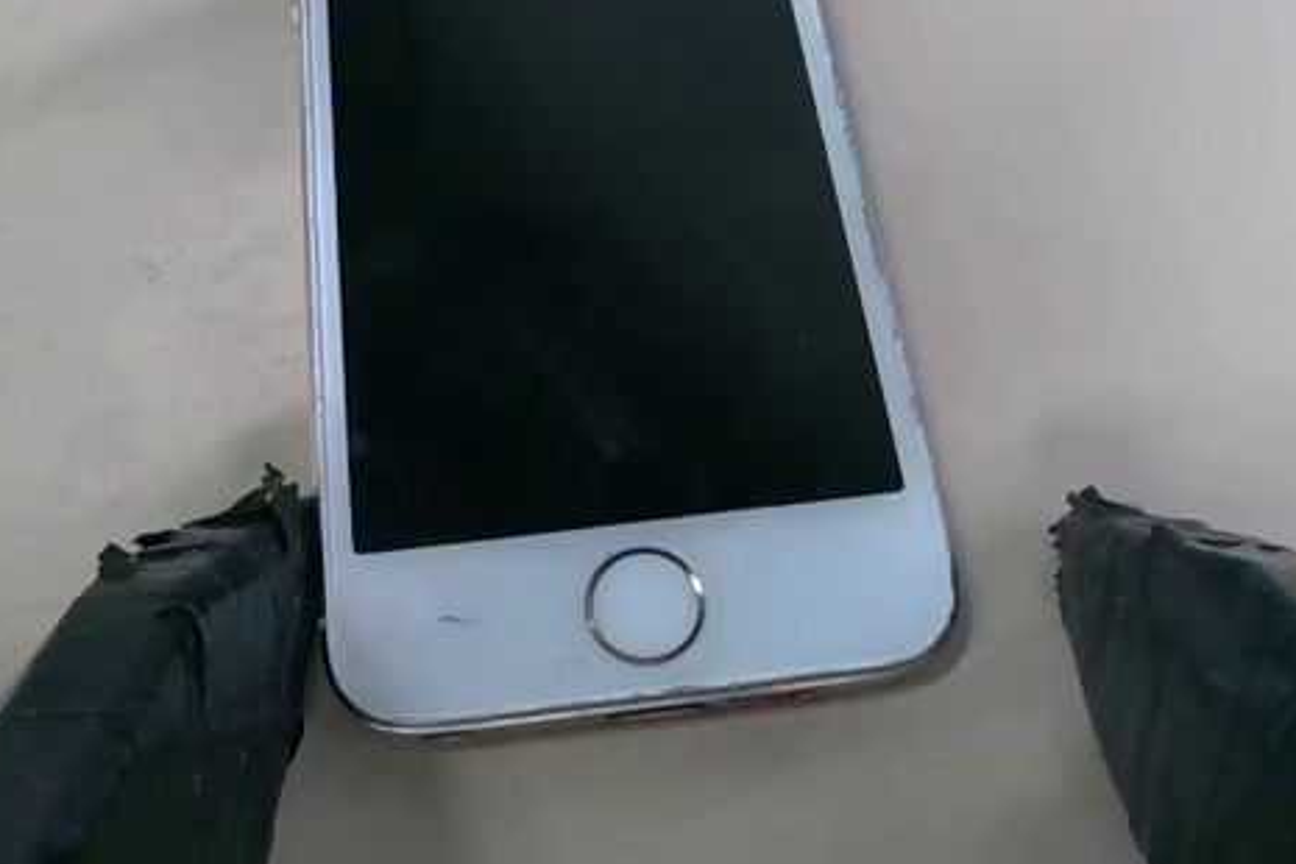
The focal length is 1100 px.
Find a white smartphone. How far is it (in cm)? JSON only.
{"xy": [628, 475], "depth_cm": 9.6}
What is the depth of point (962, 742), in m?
0.09
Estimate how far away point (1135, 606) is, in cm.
8.2
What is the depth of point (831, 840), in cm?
8.6
